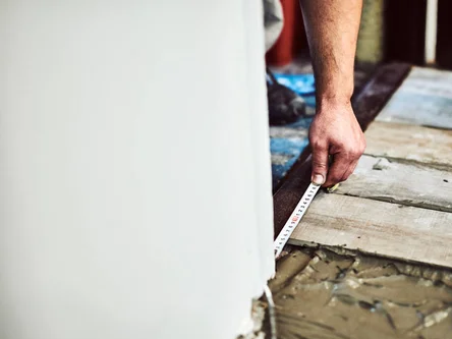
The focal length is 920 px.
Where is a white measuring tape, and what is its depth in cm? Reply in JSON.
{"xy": [294, 219], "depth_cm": 117.0}
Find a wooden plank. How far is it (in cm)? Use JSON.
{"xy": [363, 117], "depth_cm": 147.4}
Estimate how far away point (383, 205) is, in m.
1.20
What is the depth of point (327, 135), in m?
1.19
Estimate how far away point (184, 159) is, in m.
0.85
